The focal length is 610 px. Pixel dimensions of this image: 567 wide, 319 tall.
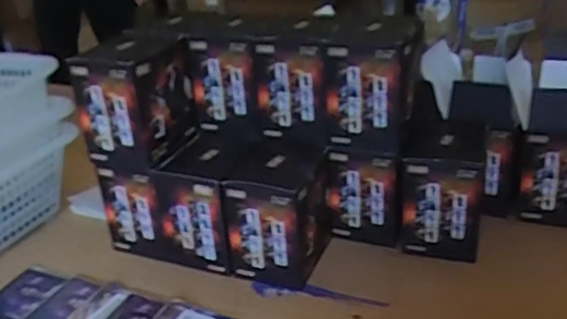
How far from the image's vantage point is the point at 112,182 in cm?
60.0

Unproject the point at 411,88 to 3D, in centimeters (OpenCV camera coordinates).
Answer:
(12.1, -6.7, 57.6)

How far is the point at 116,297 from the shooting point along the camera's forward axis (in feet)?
1.844

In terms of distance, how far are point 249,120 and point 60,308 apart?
0.825ft

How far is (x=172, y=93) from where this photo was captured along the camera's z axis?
0.590 meters

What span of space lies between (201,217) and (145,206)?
0.218 feet

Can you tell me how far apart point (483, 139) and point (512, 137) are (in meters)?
0.027

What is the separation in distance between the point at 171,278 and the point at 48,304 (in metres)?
0.114

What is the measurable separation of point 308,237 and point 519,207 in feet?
0.760

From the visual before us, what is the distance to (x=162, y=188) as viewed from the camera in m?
0.573

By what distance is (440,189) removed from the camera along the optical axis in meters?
0.559

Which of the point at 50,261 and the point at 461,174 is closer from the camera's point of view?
the point at 461,174

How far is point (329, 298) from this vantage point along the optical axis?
550 mm

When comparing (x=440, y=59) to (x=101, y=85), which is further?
(x=440, y=59)

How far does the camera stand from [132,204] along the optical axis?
0.601 metres

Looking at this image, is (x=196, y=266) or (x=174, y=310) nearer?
(x=174, y=310)

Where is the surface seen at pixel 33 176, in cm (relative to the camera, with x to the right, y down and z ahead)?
(-27.0, 1.9, 65.5)

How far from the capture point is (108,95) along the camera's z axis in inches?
21.59

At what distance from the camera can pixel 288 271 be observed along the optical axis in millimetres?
563

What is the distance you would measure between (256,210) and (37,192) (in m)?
0.276

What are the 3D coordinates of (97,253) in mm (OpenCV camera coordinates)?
(-194, 98, 633)
